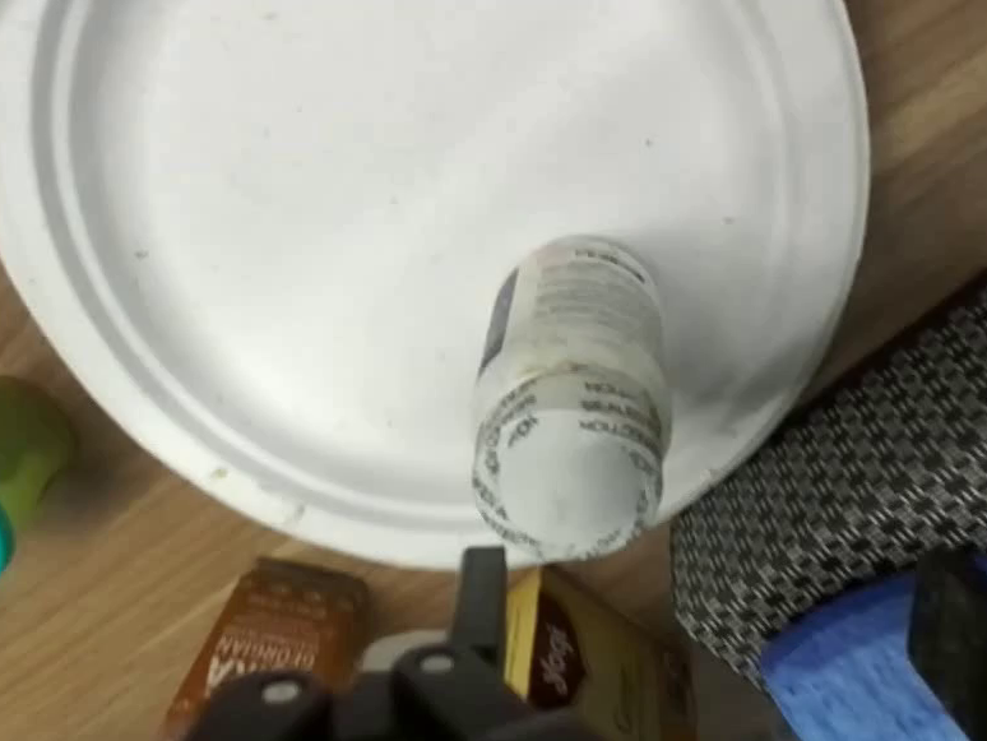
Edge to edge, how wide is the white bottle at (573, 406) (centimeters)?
About 4.1 cm, judging by the image.

